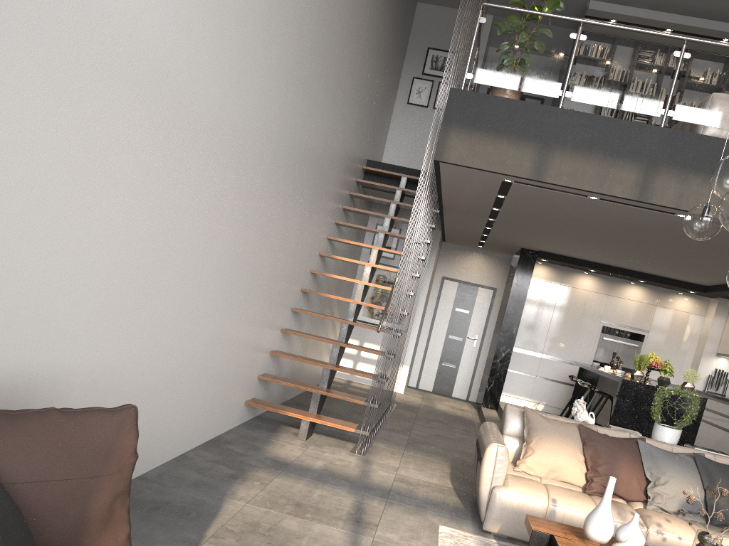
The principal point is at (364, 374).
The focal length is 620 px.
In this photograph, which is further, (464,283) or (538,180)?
(464,283)

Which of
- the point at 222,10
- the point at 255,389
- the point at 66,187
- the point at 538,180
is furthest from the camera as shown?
the point at 255,389

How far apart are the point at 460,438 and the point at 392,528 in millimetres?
3651

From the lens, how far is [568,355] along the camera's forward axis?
9.86 meters

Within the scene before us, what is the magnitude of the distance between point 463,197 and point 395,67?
11.8 feet

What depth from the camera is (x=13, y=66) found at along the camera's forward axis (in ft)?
6.95

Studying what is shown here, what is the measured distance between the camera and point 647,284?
31.5 ft

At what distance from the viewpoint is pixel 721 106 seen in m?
5.01

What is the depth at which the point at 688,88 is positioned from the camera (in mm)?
5035

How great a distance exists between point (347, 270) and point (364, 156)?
1.62 metres

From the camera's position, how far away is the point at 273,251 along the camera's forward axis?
544 centimetres

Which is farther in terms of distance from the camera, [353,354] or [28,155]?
[353,354]

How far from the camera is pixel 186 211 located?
11.9 feet

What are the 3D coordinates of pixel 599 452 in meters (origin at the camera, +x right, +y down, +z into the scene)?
(1.72, 0.57, 4.56)

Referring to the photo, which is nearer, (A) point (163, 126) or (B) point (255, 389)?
(A) point (163, 126)

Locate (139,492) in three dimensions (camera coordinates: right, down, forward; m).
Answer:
(-1.30, 0.69, 3.61)

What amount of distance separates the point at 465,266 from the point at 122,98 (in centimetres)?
874

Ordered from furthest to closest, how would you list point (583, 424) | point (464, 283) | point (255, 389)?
point (464, 283) > point (255, 389) > point (583, 424)

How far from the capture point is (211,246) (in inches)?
162

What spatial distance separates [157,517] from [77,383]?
0.85 m

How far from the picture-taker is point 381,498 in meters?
4.52

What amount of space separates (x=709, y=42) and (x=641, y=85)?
585 mm

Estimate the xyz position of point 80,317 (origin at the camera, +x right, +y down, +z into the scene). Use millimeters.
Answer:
(-1300, -261, 2855)
